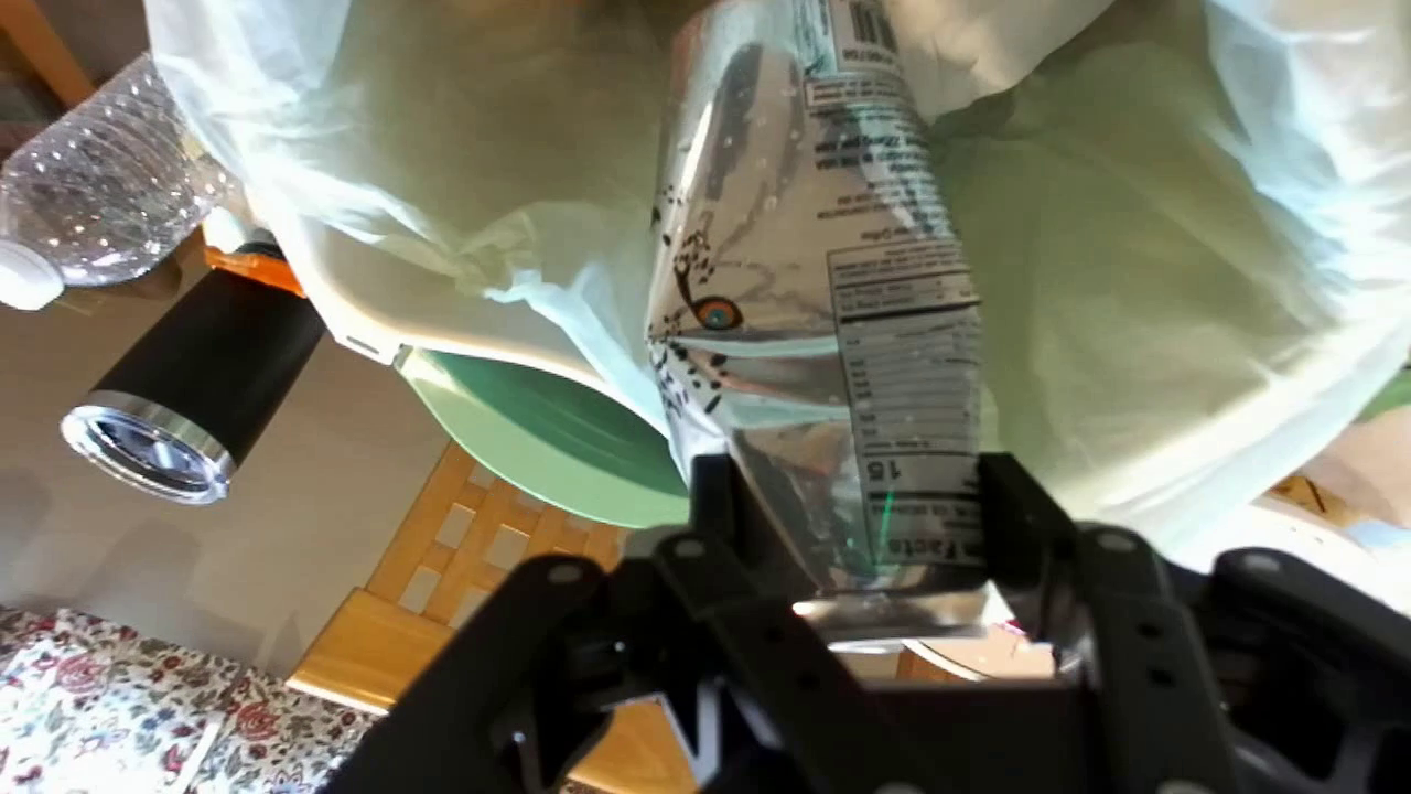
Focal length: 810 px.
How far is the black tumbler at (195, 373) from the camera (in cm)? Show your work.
True span ≈ 14.8 cm
Edge pixels: (128, 483), (255, 277)
Span in the image = √((255 − 128)² + (483 − 277)²) = 242 px
Depth = focal length × true span ÷ span in the image = 810 × 14.8 ÷ 242 = 49.5 cm
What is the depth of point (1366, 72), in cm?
14.2
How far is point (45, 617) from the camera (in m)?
1.136
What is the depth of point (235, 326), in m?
0.499
